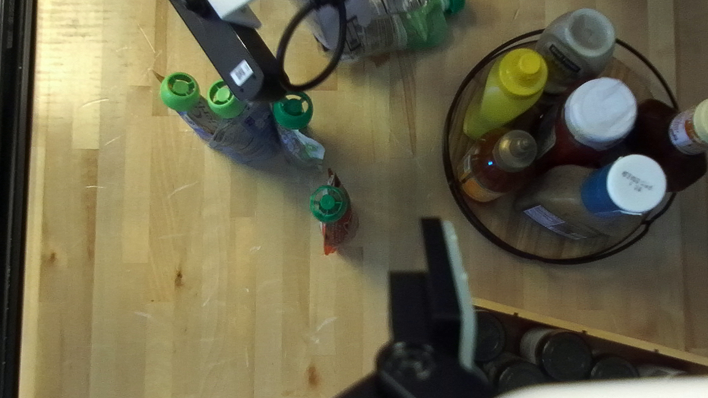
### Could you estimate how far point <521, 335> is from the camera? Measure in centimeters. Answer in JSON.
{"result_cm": 64.3}

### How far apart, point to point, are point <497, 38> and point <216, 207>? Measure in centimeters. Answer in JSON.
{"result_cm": 35.3}

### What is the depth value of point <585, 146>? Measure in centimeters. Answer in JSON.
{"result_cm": 52.8}

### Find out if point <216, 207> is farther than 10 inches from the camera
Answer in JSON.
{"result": true}

